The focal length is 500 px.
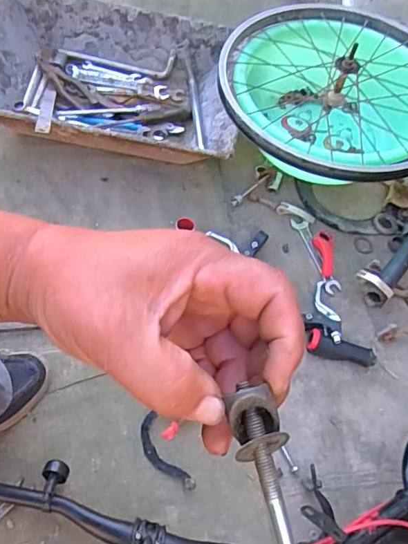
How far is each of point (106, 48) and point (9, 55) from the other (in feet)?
0.606

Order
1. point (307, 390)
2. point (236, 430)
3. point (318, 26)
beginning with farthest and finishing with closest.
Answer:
point (318, 26) > point (307, 390) > point (236, 430)

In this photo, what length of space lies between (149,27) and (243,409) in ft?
2.979

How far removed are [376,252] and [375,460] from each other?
34.8 centimetres

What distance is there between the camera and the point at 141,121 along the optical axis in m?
0.916

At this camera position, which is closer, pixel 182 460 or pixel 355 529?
pixel 355 529

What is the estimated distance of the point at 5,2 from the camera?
3.041 ft

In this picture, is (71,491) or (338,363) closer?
(71,491)

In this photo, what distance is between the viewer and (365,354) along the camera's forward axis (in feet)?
2.594

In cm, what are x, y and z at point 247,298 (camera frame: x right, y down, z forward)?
(1.9, 1.1, 21.9)

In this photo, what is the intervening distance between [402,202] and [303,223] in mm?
183

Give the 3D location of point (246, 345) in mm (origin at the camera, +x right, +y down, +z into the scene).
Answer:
(20, 36, 246)

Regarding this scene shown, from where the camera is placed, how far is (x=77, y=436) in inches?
27.85

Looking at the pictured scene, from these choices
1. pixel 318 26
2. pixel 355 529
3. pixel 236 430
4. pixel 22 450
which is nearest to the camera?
pixel 236 430

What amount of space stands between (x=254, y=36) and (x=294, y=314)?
2.654 feet

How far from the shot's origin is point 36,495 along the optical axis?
63.6 centimetres

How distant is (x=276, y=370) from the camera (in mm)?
211

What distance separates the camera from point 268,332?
218mm

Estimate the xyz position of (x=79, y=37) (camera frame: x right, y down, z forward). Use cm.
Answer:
(-24.2, -45.4, 96.6)

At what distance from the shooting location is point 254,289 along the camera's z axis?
21.7cm

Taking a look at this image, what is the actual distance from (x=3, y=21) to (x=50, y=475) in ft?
2.618

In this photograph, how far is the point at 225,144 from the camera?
33.16 inches
